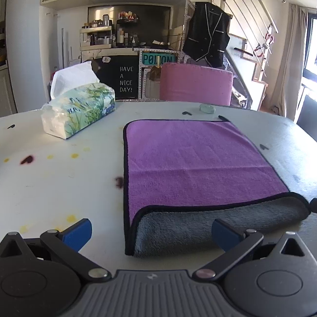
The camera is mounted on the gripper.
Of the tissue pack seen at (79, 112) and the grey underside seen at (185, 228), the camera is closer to the grey underside.
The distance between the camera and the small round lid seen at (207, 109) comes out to 522 millimeters.
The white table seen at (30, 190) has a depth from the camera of 227 millimeters.
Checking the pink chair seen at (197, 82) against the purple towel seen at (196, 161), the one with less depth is the purple towel.
